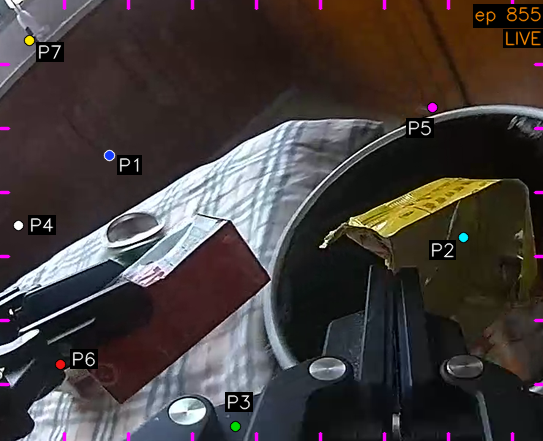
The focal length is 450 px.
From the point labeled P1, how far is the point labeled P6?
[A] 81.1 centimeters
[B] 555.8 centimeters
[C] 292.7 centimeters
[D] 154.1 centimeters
D
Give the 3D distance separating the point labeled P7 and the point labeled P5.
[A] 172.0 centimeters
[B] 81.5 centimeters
A
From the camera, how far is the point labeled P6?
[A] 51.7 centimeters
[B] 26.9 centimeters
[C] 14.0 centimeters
C
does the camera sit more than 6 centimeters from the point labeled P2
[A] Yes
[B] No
A
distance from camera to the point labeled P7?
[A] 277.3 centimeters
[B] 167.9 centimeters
B
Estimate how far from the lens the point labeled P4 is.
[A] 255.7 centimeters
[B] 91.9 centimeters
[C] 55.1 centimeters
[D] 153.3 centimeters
D
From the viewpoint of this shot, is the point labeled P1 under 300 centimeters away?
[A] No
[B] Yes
B
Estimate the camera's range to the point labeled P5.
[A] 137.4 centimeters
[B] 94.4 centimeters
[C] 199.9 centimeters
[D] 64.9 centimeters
B
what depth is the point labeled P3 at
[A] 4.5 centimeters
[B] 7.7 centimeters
B
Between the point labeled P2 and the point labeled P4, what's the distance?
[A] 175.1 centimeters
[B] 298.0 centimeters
A
